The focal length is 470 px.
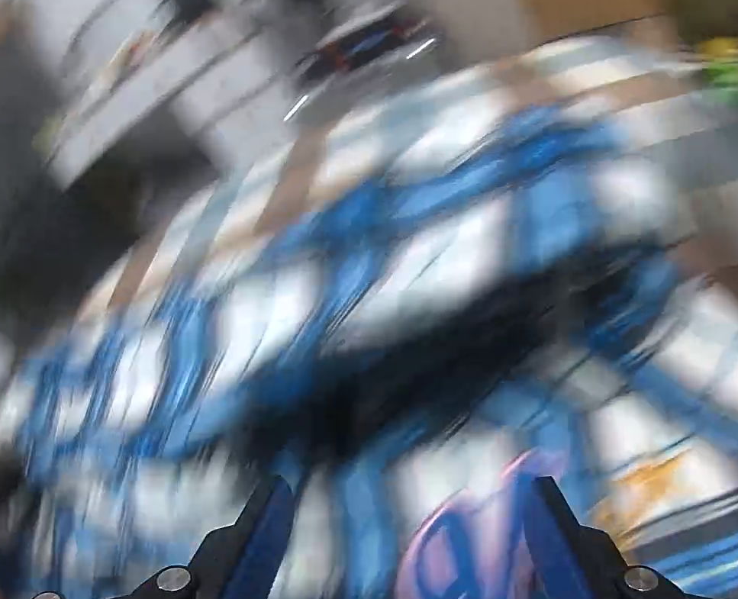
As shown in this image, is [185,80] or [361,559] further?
[185,80]

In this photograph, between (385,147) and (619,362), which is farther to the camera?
(385,147)

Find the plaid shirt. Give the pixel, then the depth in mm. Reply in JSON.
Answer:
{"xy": [398, 292], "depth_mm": 262}

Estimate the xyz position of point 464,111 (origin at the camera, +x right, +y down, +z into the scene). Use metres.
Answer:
(0.088, -0.184, 0.426)

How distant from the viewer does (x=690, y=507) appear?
0.12 metres

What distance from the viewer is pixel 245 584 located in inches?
2.84

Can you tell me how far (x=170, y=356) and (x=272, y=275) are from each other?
4.08 inches

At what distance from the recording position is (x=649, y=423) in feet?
0.47

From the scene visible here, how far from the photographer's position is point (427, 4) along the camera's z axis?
1.26 metres

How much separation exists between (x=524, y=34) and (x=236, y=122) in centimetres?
100.2

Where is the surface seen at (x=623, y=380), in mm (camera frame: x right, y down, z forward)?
(99, 30, 163)

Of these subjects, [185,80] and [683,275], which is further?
[185,80]

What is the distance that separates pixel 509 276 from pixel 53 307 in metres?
2.41

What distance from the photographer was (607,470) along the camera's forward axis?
0.465ft

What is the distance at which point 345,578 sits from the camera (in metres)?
0.16

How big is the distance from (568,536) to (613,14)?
223.8 centimetres

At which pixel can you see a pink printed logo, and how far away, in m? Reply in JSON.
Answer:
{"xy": [474, 567], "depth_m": 0.140}

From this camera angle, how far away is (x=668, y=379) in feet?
0.50

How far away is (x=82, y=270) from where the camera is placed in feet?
5.90
